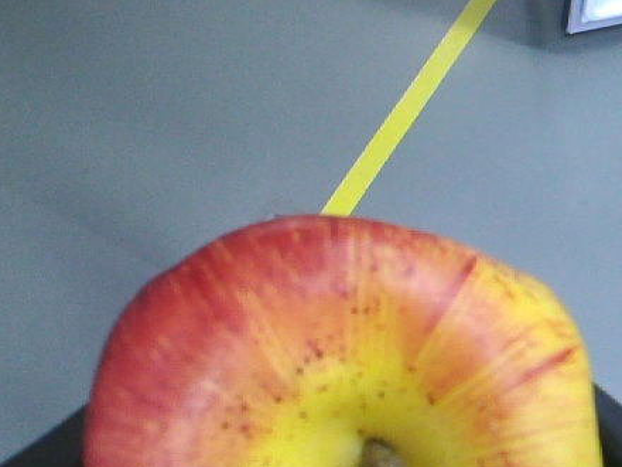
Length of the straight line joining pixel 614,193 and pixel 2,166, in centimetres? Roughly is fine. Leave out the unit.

125

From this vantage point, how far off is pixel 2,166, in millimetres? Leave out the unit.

1562

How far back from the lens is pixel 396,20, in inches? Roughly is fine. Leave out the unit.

61

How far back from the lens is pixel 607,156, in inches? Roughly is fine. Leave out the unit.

49

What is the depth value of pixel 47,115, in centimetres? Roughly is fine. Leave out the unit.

162

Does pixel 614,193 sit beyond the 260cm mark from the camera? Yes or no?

No.

